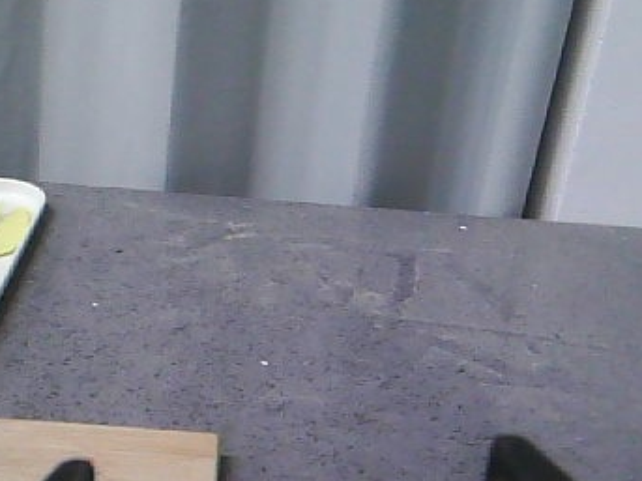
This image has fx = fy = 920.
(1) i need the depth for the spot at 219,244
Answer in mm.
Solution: 665 mm
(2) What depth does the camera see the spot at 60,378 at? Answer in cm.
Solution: 48.7 cm
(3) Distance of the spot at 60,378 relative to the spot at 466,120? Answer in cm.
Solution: 40.9 cm
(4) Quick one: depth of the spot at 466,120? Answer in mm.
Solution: 755 mm
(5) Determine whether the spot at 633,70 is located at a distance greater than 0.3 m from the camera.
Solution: yes
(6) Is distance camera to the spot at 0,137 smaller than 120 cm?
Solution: yes
